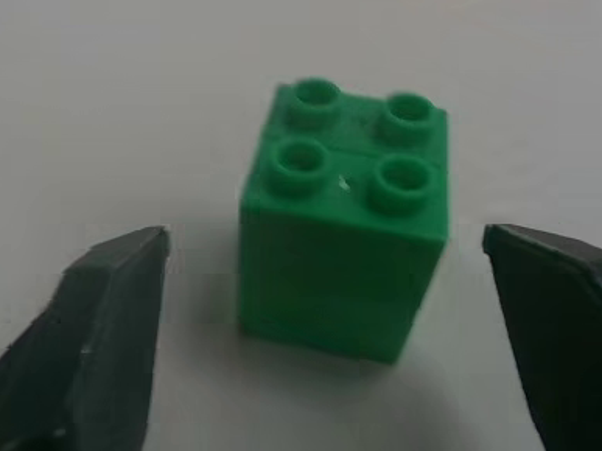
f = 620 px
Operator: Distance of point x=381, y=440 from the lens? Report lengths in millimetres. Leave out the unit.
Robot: 98
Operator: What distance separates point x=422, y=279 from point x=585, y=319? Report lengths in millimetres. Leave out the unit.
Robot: 24
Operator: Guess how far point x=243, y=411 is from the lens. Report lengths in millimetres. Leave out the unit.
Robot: 99
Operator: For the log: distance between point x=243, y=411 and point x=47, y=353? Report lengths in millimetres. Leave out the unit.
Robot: 44
